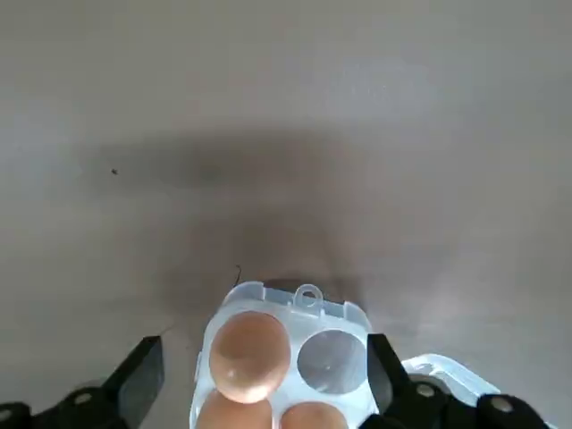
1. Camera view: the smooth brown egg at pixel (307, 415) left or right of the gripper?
Right.
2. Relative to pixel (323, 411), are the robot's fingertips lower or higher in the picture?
Higher.
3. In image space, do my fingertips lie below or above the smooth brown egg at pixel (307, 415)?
Above.
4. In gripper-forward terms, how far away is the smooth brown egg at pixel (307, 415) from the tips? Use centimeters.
Approximately 3.1 centimeters.
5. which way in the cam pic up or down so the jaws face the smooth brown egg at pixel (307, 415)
Down.
